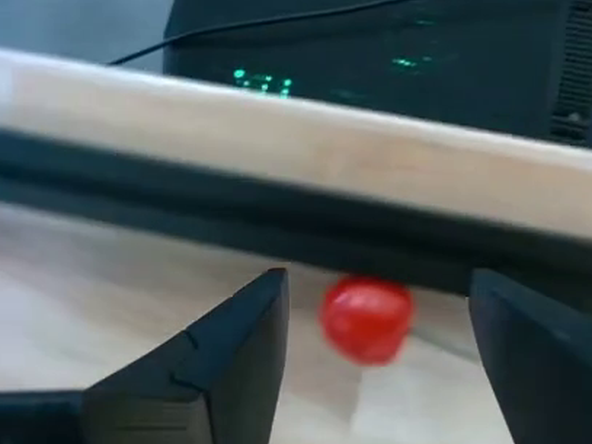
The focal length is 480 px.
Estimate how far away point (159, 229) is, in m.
0.133
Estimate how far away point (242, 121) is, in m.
0.133
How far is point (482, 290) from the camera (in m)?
0.100
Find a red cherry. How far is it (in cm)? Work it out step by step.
Pixel: (365, 318)
Edges: (320, 309), (409, 331)
Apparent size = √((409 − 320)² + (331 − 309)²) = 92 px
True size ≈ 2.5 cm
Distance from the camera = focal length × true size / apparent size = 480 × 2.5 / 92 = 13.0 cm
